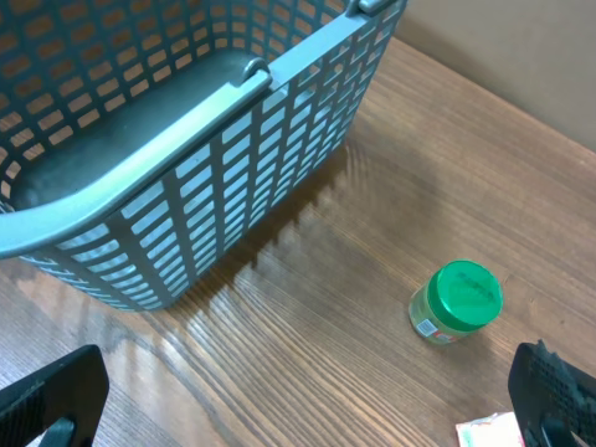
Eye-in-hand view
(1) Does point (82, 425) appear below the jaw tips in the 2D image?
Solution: Yes.
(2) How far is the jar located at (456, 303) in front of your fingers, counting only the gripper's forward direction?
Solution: Close to 233 mm.
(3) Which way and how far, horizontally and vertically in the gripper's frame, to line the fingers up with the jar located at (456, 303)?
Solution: The gripper should go 136 mm to the right and 159 mm down.
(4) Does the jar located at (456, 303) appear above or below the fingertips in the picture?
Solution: In the picture, the jar located at (456, 303) is above the fingertips.
